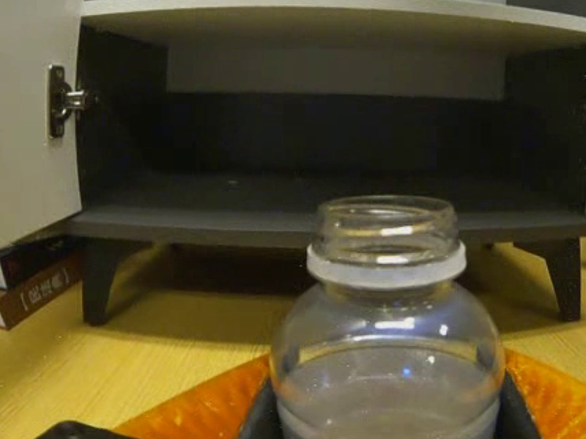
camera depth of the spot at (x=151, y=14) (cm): 30.3
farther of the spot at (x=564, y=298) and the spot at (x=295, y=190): spot at (x=295, y=190)
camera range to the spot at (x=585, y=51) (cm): 30.0
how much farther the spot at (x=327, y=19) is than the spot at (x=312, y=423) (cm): 22.9
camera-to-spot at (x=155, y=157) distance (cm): 55.5
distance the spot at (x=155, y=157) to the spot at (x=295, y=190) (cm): 21.6
